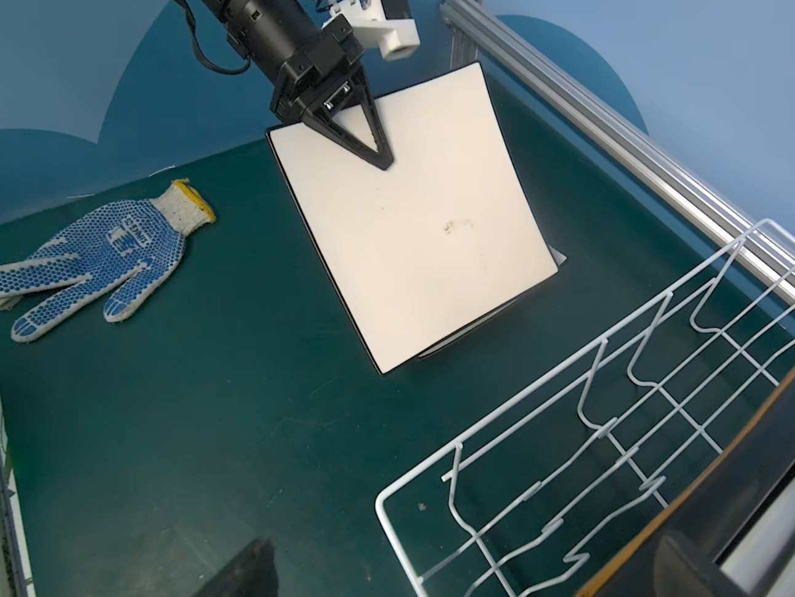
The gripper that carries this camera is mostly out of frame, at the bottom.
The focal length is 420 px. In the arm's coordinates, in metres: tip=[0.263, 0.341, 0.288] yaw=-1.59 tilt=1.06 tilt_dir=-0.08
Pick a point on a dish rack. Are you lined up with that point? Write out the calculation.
Dish rack: at (467, 539)
Spot straight below the gripper: (420, 590)
Error right in the image ≈ 0.043 m
Error up in the image ≈ 0.039 m
Image right, in the arm's axes = (cos(yaw), sin(yaw)) = (cos(-1.59), sin(-1.59)) = (-0.019, -1.000)
Image up, in the arm's axes = (-sin(yaw), cos(yaw)) = (1.000, -0.019)
Move = error right × image right + error up × image up = 0.043 × (-0.019, -1.000) + 0.039 × (1.000, -0.019) = (0.038, -0.044) m
Goal = tip + move = (0.263, 0.341) + (0.038, -0.044) = (0.301, 0.297) m
Distance to move = √(0.038² + (-0.044)²) = 0.058 m
Lined up (within 0.02 m)? 0.058 ≥ 0.02, so no
